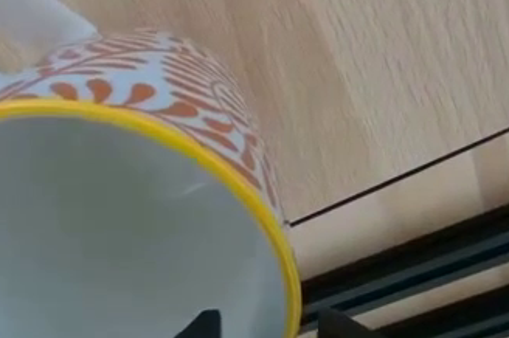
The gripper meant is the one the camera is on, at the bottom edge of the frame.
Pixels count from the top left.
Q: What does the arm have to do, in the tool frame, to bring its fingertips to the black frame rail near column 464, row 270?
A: Move 110 millimetres right, 49 millimetres down and 139 millimetres forward.
